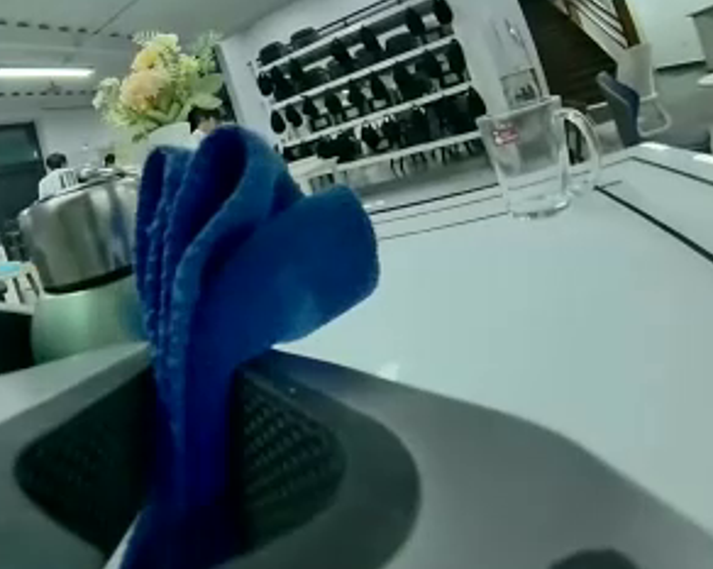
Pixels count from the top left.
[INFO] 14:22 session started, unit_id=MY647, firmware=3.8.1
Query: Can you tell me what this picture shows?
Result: A gripper holds a folded blue cloth over a white table with a clear glass mug, a metal pot-like object and flowers, with racks of dark items in the room behind.
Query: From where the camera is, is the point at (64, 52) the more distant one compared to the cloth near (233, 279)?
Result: Yep
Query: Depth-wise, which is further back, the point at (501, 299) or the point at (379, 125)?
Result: The point at (379, 125)
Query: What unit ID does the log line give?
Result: MY647
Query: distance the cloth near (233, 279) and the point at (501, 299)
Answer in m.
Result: 0.20 m
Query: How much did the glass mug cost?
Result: The photo can't tell me that.
